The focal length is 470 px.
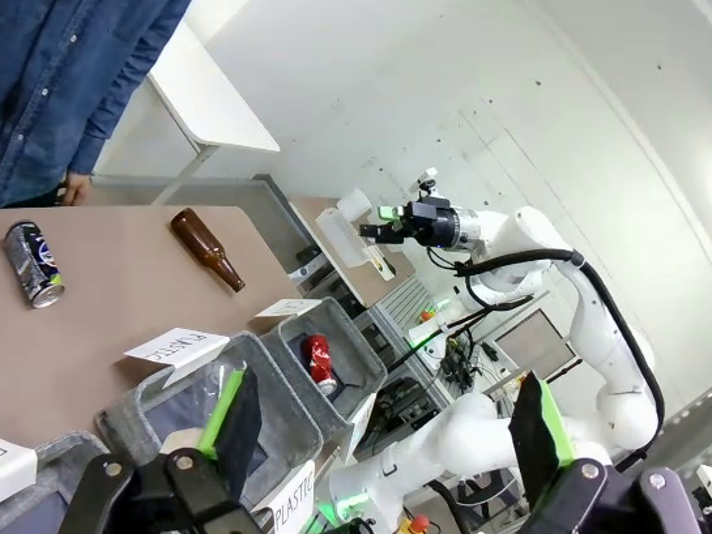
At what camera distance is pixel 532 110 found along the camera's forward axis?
302.1 centimetres

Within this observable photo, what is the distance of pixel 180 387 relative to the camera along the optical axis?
2.078ft

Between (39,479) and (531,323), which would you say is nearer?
(39,479)

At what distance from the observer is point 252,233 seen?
1.168m

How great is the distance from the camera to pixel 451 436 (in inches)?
34.07

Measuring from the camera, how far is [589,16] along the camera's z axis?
8.018 ft

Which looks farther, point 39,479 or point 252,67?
point 252,67

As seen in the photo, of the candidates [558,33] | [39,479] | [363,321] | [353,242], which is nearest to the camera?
[39,479]

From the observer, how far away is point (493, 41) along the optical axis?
118.47 inches

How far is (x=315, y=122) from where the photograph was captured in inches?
136.92

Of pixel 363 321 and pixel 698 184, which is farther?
pixel 698 184

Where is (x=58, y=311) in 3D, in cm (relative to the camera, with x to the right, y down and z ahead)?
(-40.5, 6.0, 55.6)

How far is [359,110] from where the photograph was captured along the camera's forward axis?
11.118 ft

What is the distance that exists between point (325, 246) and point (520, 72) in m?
2.065

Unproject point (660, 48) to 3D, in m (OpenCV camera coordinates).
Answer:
(1.744, -1.253, 2.121)

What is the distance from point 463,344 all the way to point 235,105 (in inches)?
67.89

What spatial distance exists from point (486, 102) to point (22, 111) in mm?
3085

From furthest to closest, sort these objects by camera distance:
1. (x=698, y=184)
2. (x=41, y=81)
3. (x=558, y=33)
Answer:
1. (x=558, y=33)
2. (x=698, y=184)
3. (x=41, y=81)

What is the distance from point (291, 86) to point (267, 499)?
2697 millimetres

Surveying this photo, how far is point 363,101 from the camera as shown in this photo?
3363mm

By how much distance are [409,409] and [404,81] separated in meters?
2.254

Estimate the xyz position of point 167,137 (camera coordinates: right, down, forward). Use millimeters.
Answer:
(-970, -669, 2260)

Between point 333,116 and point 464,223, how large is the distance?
110.89 inches
